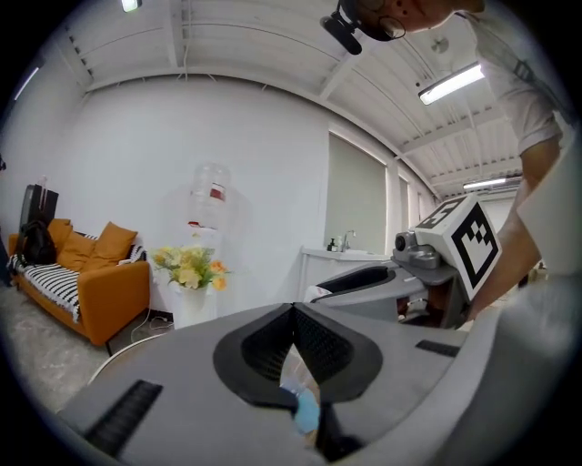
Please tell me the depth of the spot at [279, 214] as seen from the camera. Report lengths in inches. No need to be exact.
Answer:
Close to 52in.
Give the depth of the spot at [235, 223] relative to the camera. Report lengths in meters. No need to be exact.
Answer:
Looks like 1.16m.
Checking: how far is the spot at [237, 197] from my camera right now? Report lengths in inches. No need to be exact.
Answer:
The spot at [237, 197] sits about 46in away.
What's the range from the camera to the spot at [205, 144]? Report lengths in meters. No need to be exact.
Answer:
Estimated at 1.07m.
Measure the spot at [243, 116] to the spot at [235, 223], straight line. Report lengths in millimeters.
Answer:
Looks like 1201mm.
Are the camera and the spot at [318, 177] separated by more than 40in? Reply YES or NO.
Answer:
YES.
